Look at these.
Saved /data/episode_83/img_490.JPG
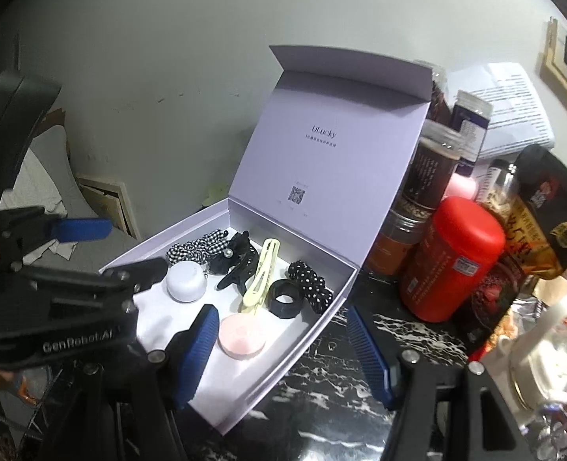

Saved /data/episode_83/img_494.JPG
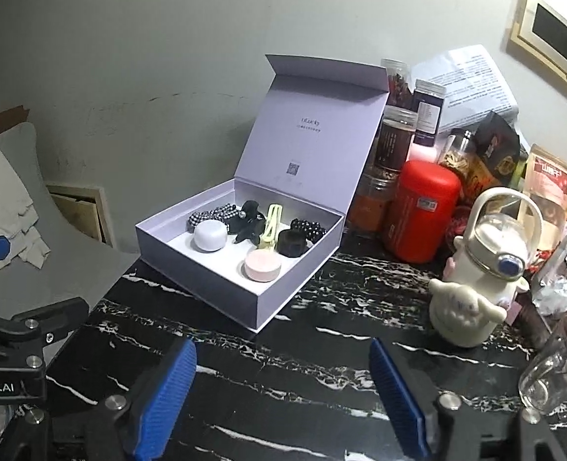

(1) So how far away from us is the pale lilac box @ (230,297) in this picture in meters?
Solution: The depth is 0.330 m.
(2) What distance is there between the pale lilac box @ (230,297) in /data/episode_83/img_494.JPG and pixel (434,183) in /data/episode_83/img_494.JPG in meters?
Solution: Around 0.326 m.
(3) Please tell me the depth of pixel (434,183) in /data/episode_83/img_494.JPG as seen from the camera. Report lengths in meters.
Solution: Pixel (434,183) in /data/episode_83/img_494.JPG sits about 0.404 m away.
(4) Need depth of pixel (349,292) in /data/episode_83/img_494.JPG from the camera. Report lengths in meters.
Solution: Approximately 0.405 m.
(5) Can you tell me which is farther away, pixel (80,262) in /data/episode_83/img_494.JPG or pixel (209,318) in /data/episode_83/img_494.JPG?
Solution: Pixel (80,262) in /data/episode_83/img_494.JPG is the farther one.
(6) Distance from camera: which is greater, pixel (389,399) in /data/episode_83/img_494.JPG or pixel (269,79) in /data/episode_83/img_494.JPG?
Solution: The more distant is pixel (269,79) in /data/episode_83/img_494.JPG.
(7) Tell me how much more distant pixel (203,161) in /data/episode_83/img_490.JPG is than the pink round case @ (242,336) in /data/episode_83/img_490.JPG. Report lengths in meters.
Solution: Approximately 0.312 m.
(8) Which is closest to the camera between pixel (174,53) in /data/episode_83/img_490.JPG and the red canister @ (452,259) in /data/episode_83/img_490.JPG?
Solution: The red canister @ (452,259) in /data/episode_83/img_490.JPG, I think.
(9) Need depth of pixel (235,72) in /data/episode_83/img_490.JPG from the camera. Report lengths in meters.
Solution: The depth is 0.403 m.
